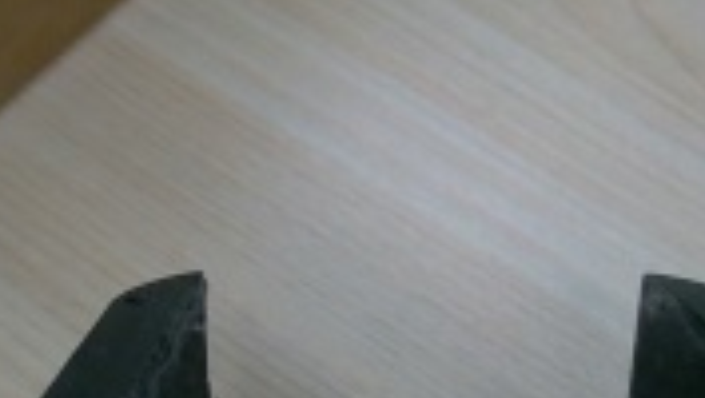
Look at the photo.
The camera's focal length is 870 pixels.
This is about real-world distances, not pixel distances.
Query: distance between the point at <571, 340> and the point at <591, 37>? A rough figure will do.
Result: Around 6cm.
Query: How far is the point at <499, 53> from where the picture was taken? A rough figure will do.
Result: Around 15cm.
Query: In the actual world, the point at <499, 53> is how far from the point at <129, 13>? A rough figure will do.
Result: Around 6cm.
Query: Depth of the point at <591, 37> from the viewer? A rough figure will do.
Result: Around 15cm.
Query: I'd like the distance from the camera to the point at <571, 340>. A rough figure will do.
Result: Around 12cm.
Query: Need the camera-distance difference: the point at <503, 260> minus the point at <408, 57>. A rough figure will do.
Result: Around -2cm.
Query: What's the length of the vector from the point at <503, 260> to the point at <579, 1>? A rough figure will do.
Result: Around 5cm.
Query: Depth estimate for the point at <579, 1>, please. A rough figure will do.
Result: Around 16cm.
